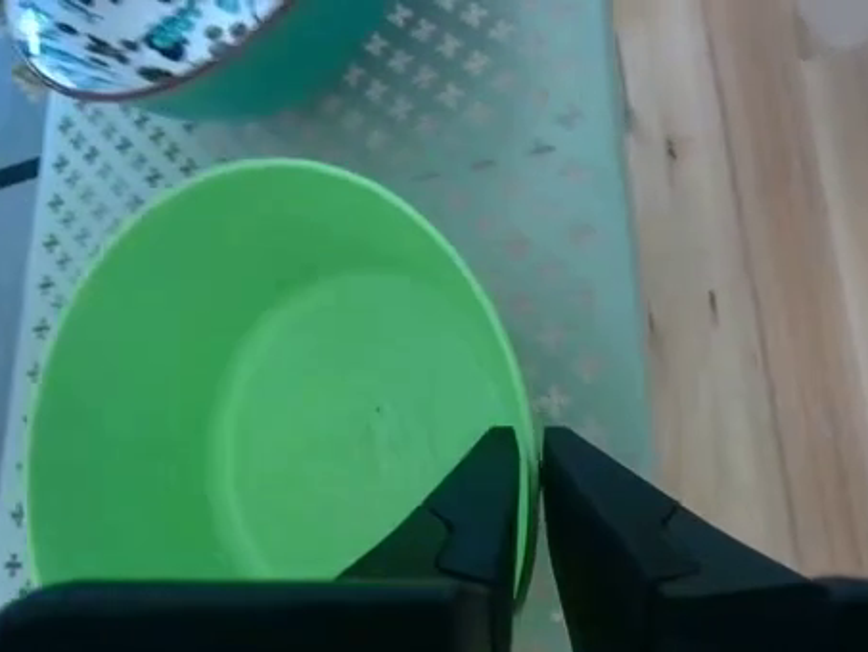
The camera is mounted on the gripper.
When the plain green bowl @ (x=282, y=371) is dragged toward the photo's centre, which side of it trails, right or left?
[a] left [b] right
[a]
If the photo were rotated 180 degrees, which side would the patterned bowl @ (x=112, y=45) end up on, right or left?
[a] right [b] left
[a]
